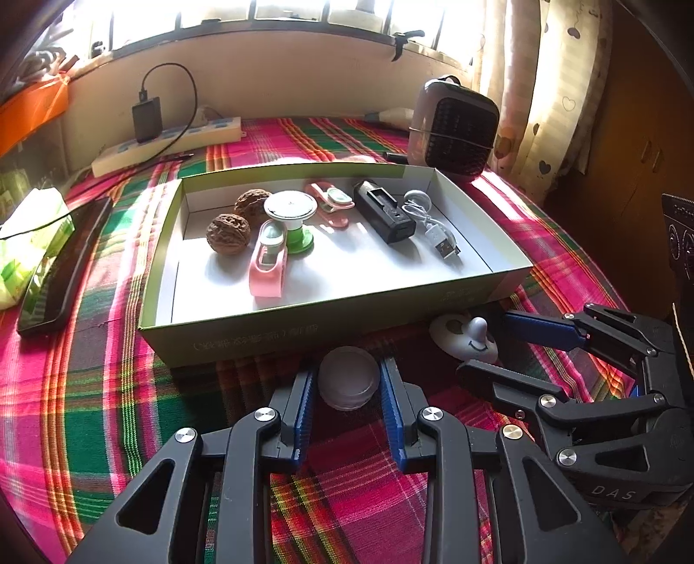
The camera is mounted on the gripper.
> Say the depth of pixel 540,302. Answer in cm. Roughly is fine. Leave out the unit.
19
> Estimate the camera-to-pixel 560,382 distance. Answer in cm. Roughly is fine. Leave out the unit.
14
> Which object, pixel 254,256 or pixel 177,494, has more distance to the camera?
pixel 254,256
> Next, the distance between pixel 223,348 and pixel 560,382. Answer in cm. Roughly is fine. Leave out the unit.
22
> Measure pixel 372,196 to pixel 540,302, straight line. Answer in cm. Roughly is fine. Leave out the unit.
18
